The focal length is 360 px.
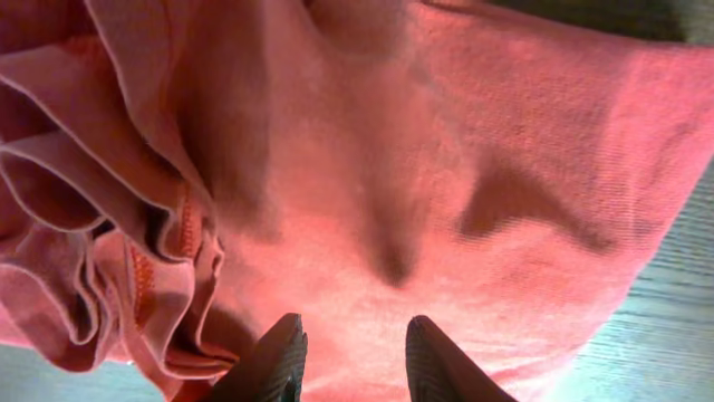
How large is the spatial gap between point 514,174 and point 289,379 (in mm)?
84

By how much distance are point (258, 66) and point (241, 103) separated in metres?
0.01

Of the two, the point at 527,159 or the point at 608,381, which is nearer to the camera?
the point at 527,159

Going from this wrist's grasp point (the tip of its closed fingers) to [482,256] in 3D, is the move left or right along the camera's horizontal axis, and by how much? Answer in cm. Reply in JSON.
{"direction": "right", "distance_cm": 4.3}

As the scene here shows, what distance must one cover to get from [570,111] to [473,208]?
3.8 cm

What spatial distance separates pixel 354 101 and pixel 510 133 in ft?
0.15

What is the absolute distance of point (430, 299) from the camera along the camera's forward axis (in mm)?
131

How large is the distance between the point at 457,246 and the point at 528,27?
0.219 feet

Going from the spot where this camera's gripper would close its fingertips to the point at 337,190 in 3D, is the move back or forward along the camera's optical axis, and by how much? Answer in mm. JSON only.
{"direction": "forward", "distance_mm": 24}

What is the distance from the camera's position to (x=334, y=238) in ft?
0.41

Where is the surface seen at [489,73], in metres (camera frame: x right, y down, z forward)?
(0.037, -0.035, 0.098)

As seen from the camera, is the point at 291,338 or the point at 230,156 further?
the point at 230,156

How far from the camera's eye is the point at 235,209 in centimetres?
12.2

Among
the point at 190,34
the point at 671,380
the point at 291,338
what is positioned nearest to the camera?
the point at 291,338

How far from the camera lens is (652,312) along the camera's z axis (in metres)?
0.15

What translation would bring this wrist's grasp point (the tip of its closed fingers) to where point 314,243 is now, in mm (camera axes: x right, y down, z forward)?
(-14, -20, 31)

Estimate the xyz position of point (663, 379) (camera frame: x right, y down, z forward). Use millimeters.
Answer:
(147, 85, 171)

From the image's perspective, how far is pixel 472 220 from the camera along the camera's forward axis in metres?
0.12

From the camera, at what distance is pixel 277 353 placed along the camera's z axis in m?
0.07

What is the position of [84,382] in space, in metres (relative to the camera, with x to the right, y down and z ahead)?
(-0.154, 0.104, 0.205)

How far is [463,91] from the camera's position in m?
0.10

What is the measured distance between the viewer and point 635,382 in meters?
0.17

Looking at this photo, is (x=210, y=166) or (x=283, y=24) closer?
(x=283, y=24)

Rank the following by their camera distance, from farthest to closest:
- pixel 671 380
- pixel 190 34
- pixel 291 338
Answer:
1. pixel 671 380
2. pixel 190 34
3. pixel 291 338

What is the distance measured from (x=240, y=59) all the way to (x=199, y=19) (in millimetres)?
15

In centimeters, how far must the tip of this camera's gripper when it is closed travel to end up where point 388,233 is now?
3.8

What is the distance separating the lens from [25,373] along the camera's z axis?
204mm
